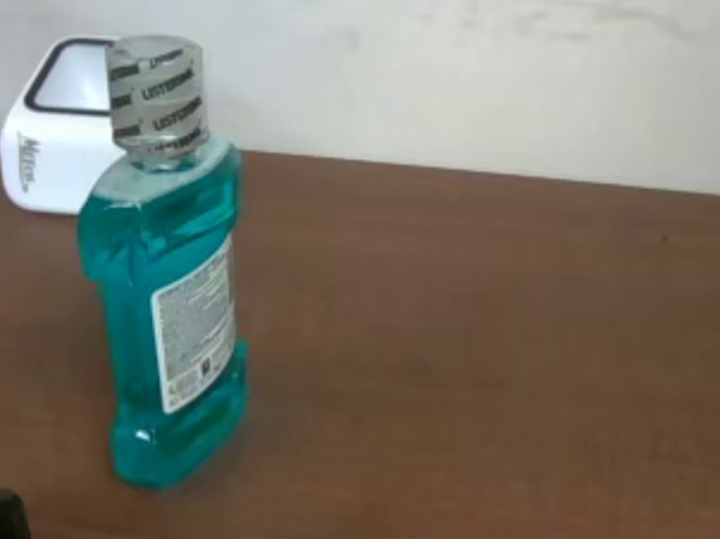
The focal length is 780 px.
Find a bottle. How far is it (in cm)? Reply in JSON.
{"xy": [163, 203], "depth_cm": 26.3}
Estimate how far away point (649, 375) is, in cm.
40.8
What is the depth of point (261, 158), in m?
0.624
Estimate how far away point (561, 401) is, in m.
0.385
